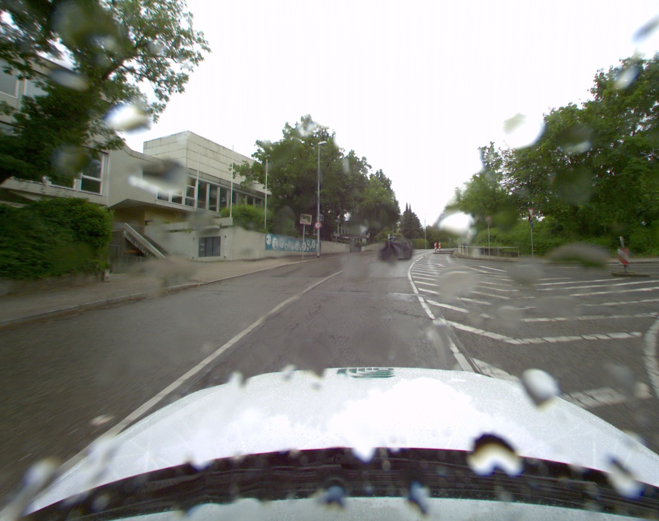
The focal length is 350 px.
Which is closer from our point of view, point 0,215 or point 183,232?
point 0,215

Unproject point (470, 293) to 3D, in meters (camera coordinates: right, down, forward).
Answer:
(3.76, 0.87, 9.03)

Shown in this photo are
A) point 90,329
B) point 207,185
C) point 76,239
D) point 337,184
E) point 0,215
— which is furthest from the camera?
point 207,185

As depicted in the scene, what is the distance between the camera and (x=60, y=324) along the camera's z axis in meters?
6.97

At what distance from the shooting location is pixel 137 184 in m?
31.1

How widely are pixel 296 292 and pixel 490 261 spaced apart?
17.6m

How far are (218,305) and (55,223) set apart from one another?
7270 millimetres

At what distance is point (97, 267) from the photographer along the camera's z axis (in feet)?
41.1

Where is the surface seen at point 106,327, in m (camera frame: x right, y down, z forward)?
(-3.81, 1.12, 6.54)

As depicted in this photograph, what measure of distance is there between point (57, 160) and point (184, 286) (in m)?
4.97

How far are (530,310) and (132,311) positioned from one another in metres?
8.24

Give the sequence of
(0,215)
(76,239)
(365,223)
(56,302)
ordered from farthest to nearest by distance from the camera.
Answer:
(365,223)
(76,239)
(0,215)
(56,302)

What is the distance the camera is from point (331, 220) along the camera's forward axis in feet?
147

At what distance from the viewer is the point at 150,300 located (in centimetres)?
956

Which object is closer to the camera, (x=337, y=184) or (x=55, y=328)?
(x=55, y=328)

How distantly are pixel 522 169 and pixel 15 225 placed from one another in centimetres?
3681

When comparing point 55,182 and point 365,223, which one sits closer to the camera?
point 55,182

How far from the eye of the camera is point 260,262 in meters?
24.7

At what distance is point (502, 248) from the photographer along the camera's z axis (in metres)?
28.8

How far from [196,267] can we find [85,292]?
33.1 ft

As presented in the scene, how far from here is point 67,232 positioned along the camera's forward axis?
12126 mm

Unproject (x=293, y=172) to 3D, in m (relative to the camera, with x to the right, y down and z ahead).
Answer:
(-3.33, -8.56, 34.18)

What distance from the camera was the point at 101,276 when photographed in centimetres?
1304
